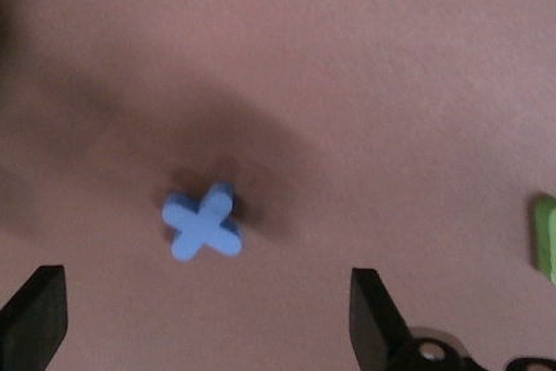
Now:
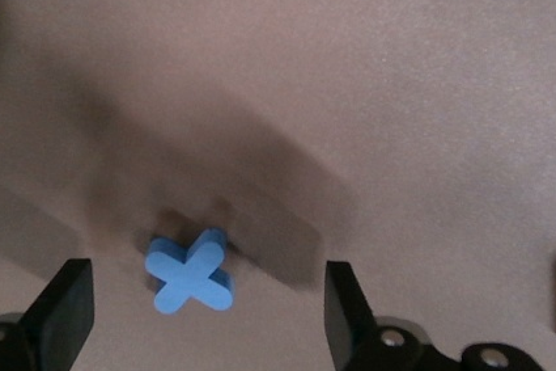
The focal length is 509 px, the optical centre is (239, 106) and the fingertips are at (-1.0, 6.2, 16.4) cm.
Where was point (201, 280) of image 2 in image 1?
[213, 228]
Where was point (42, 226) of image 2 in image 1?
[58, 195]
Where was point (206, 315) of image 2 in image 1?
[218, 260]
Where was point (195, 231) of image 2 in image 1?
[206, 184]
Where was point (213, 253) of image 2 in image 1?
[223, 204]
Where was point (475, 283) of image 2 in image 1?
[458, 225]
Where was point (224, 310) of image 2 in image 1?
[234, 255]
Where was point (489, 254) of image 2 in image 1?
[469, 197]
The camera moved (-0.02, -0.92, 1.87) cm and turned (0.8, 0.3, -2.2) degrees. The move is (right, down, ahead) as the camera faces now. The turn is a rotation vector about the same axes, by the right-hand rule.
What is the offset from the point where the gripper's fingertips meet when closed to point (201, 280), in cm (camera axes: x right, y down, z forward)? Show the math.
Match in image 1: (213, 228)
Lens distortion: small
With the camera's turn undone = (213, 228) rotated by (-0.8, -0.3, 2.2) degrees = (205, 234)
Shift in y = 234 - 280 = -46 px
Pixels from centre = 234 - 106 = 128 px
Depth = (focal length · move down - pixels from centre · move ahead) / shift = (509 · (-0.92) - 128 · 1.87) / (-46) = (-468.28 - 239.36) / (-46) = -707.64 / (-46) = 15.4 cm
Right of the camera = (x - centre x) · depth / focal length = (201 - 239) · 15.4 / 509 = -1.1 cm
Down from the camera = (y - centre y) · depth / focal length = (280 - 106) · 15.4 / 509 = 5.3 cm
From the fingertips = (right, down, depth) - fingertips = (-1.1, 5.3, 15.4) - (-1.0, 6.2, 16.4) = (-0.1, -0.9, -1.0) cm
Would the fingertips close on that exact spot? maybe
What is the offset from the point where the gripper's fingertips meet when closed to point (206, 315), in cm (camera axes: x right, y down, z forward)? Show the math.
Match in image 1: (218, 260)
Lens distortion: small
With the camera's turn undone = (218, 260) rotated by (-0.8, -0.3, 2.2) degrees = (209, 267)
Shift in y = 267 - 315 = -48 px
Pixels from centre = 267 - 106 = 161 px
Depth = (focal length · move down - pixels from centre · move ahead) / shift = (509 · (-0.92) - 161 · 1.87) / (-48) = (-468.28 - 301.07) / (-48) = -769.35 / (-48) = 16.0 cm
Right of the camera = (x - centre x) · depth / focal length = (206 - 239) · 16.0 / 509 = -1.0 cm
Down from the camera = (y - centre y) · depth / focal length = (315 - 106) · 16.0 / 509 = 6.6 cm
From the fingertips = (right, down, depth) - fingertips = (-1.0, 6.6, 16.0) - (-1.0, 6.2, 16.4) = (0.0, 0.4, -0.4) cm
Would the fingertips close on that exact spot? yes
